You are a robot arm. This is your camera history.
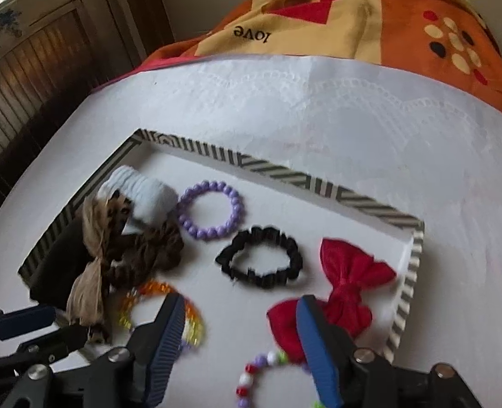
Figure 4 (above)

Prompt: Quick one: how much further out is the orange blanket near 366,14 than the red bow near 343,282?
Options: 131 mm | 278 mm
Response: 131 mm

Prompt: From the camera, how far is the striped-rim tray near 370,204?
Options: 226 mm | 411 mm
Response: 226 mm

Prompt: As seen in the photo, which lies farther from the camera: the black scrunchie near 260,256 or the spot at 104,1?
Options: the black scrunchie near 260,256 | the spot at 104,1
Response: the spot at 104,1

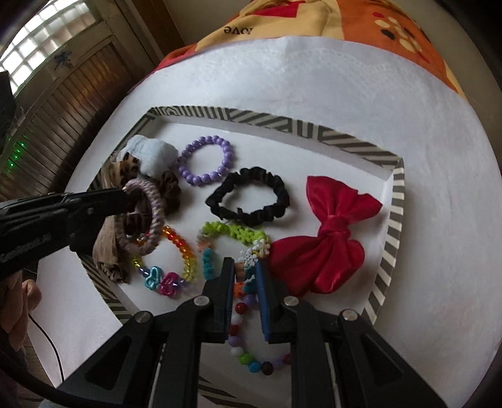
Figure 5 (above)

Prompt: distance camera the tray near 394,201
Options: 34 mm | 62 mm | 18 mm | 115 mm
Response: 115 mm

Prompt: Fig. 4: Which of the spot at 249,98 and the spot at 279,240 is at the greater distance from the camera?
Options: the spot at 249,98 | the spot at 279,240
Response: the spot at 249,98

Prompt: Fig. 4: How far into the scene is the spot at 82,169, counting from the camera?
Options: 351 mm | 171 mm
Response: 351 mm

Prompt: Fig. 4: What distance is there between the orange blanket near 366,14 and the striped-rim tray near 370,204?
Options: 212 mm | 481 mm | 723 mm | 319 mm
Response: 319 mm

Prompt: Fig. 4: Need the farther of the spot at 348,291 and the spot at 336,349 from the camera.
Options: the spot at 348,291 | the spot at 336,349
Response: the spot at 348,291

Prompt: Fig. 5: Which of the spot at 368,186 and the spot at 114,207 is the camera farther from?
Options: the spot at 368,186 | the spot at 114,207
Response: the spot at 368,186

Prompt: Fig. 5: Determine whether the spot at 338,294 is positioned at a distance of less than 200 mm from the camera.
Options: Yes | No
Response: Yes

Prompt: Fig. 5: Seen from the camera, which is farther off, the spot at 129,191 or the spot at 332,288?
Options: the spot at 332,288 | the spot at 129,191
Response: the spot at 129,191

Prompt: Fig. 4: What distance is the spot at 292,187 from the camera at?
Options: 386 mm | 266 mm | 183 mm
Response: 266 mm

